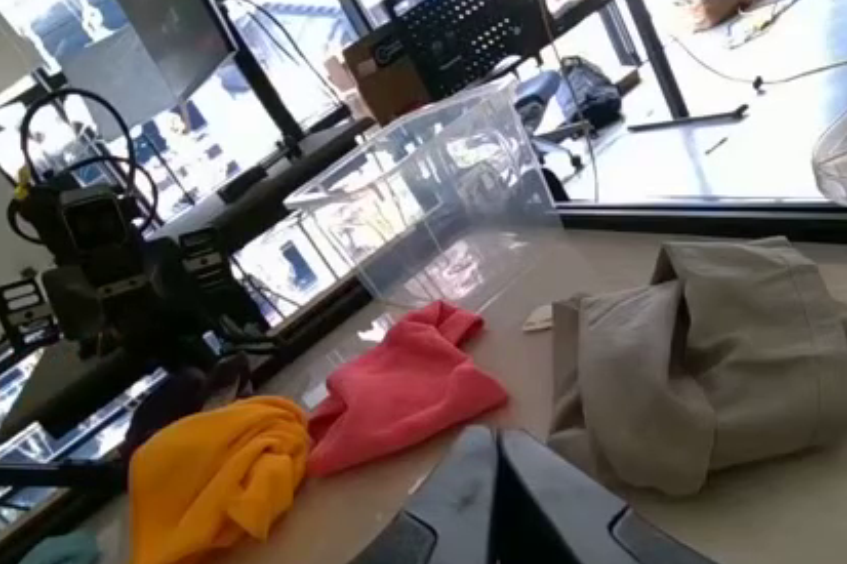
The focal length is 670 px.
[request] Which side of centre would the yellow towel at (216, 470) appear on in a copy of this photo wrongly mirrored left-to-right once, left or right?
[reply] Right
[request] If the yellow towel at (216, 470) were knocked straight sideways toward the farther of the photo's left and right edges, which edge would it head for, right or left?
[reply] Right
